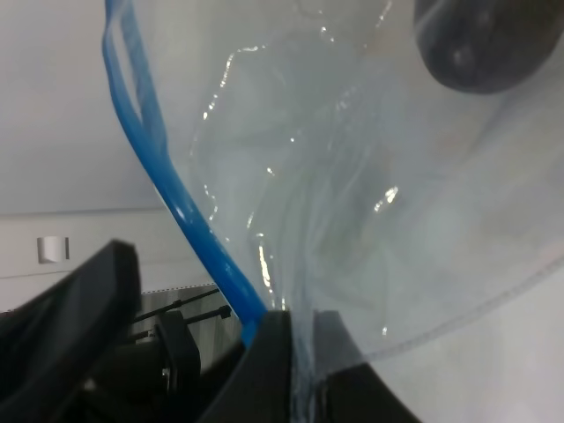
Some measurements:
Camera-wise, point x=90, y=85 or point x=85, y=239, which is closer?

Point x=90, y=85.

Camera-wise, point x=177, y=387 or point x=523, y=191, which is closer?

Point x=523, y=191.

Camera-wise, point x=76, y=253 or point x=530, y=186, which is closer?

Point x=530, y=186.

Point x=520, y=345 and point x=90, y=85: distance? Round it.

Approximately 76 centimeters.

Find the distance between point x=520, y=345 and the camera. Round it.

Approximately 10 centimeters.

